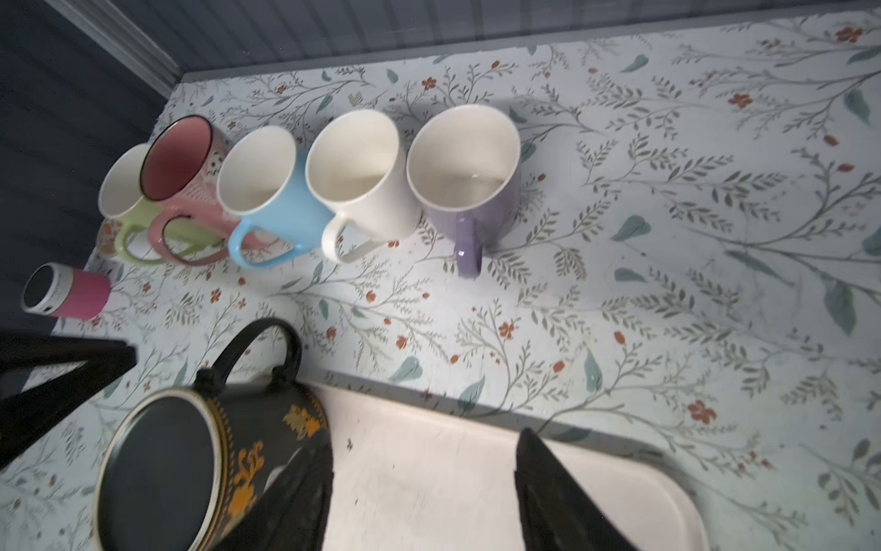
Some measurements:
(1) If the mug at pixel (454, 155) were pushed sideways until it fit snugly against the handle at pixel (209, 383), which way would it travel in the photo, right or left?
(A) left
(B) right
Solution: A
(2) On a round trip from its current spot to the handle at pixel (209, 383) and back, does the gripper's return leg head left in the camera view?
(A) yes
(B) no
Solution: B
